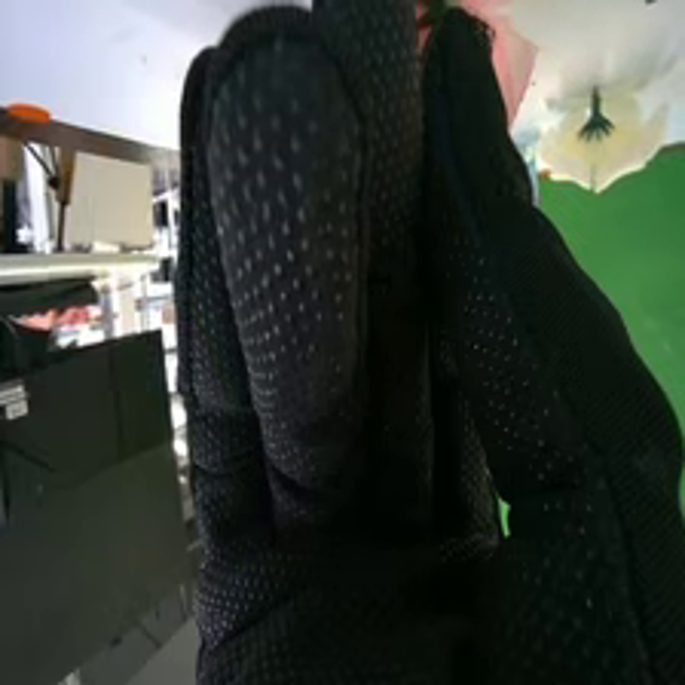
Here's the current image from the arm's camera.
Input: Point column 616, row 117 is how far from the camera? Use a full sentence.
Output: Point column 616, row 117 lies at roughly 15.8 centimeters from the camera.
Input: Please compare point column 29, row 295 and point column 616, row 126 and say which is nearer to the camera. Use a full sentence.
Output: Between point column 29, row 295 and point column 616, row 126, the one closer to the camera is point column 616, row 126.
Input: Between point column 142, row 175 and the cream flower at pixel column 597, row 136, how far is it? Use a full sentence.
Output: The distance of the cream flower at pixel column 597, row 136 from point column 142, row 175 is about 217.3 centimeters.
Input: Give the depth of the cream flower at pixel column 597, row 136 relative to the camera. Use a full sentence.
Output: The estimated depth of the cream flower at pixel column 597, row 136 from the camera is 16.0 centimeters.
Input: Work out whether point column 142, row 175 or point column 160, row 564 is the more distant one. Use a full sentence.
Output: Of point column 142, row 175 and point column 160, row 564, the one sitting further away is point column 142, row 175.
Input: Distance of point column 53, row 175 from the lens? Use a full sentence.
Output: Seen from the camera, point column 53, row 175 lies at a depth of 74.6 centimeters.
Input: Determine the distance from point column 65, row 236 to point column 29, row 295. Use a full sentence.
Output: The distance of point column 65, row 236 from point column 29, row 295 is about 15.3 centimeters.
